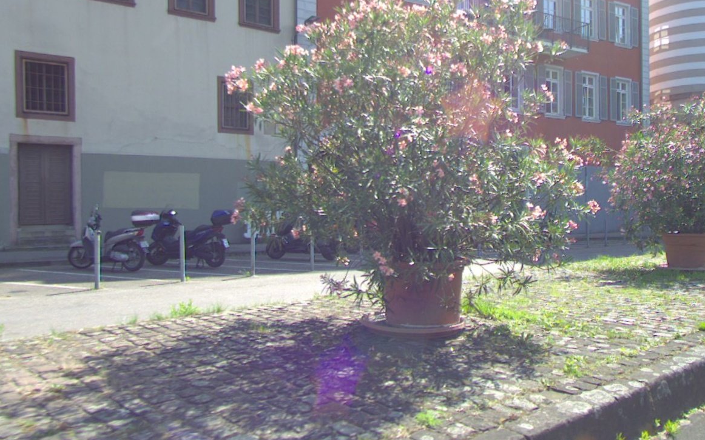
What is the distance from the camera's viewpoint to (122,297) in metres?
9.85

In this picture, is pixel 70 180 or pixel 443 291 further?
pixel 70 180

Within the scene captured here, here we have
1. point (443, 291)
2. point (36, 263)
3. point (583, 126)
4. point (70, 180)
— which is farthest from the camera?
point (583, 126)

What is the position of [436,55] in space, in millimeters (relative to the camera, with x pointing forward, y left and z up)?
(4145, -585, 1101)

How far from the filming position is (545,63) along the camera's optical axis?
4.62 m

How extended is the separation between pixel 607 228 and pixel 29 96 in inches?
990

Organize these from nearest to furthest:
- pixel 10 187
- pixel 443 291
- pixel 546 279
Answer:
pixel 443 291, pixel 546 279, pixel 10 187

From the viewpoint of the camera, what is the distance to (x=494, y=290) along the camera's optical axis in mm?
7479

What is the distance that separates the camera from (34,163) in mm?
16082

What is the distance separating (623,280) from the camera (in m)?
8.47

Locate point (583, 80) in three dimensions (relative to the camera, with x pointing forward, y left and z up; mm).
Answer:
(28436, -11073, 6418)

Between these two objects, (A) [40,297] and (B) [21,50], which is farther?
(B) [21,50]

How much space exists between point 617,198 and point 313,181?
20.6 ft

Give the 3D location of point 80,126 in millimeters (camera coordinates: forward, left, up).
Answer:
(16557, 7458, 2482)

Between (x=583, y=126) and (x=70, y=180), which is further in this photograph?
(x=583, y=126)

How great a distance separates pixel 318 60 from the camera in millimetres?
4972

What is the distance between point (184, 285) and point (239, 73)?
7.62 meters

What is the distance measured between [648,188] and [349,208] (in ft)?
22.5

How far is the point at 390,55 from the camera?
4397mm

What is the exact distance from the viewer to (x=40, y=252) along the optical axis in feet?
51.2

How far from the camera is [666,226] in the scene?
10706mm

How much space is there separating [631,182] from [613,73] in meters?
23.1

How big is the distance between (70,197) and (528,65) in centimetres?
1507
